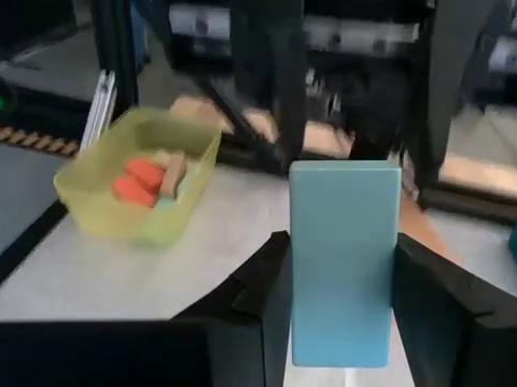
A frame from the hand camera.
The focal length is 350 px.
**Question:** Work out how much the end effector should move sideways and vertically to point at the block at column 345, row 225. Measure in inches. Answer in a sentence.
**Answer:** Jog 0.0 inches to the right and 0.5 inches up.

